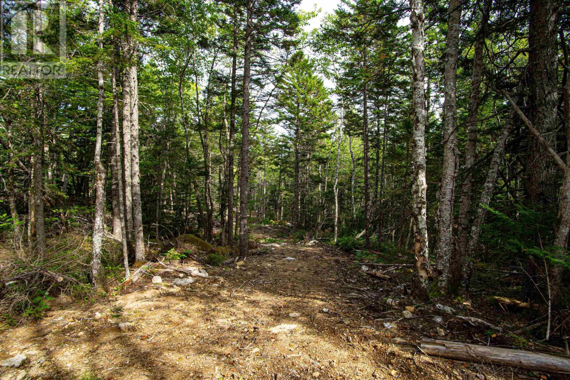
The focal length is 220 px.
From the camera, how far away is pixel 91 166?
12516 millimetres

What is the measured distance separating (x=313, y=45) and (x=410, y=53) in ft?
16.9

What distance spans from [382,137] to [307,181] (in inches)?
320

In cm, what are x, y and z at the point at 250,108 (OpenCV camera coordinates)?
(-216, -518, 1395)

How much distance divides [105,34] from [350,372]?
26.6 ft

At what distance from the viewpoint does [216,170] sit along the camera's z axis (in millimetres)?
19922

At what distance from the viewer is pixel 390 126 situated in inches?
645

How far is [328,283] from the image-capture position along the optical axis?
6996mm

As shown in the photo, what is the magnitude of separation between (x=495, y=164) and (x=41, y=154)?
1127 centimetres

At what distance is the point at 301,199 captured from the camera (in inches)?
997

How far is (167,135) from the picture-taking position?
1270 centimetres

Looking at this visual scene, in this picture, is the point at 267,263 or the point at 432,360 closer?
the point at 432,360

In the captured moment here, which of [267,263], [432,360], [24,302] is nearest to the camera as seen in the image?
[432,360]

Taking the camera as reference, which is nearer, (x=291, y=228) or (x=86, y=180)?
(x=86, y=180)

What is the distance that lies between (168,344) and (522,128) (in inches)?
334

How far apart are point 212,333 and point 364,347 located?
2662 mm

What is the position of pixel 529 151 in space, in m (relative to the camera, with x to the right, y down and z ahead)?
(4.96, -0.77, 4.46)

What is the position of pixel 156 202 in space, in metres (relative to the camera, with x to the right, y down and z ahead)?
(-8.57, 0.81, 14.61)

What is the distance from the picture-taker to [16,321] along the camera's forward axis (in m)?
4.17

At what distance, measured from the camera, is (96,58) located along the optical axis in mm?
5098

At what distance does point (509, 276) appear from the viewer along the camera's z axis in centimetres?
562

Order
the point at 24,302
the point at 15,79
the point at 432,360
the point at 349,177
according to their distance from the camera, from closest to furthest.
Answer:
the point at 432,360 < the point at 24,302 < the point at 15,79 < the point at 349,177

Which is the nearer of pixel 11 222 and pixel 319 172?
pixel 11 222
